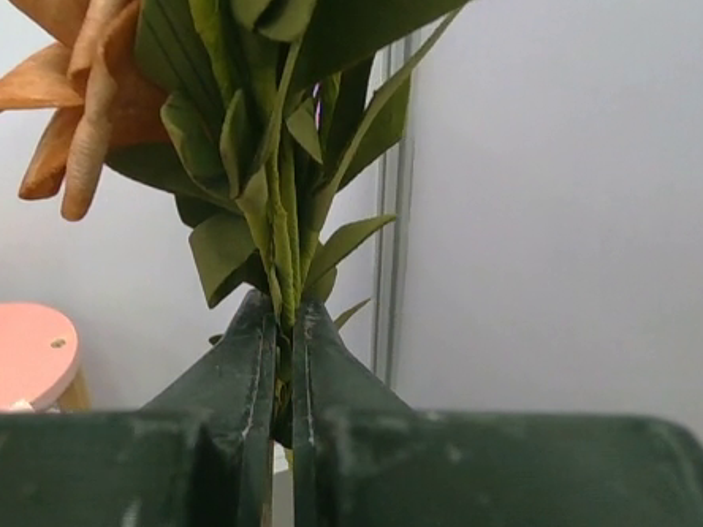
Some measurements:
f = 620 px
For this image, is the spot at pixel x=450, y=127 less than 400mm away from the camera? Yes or no?
No.
For this image, is the spot at pixel x=235, y=217 less than 200mm away from the camera? Yes or no?
Yes.
For this image, is the spot at pixel x=233, y=222 less than 80mm away from the camera? Yes or no?
No.
For this image, is the spot at pixel x=466, y=119 less than 950mm away from the camera? Yes or no?
Yes.
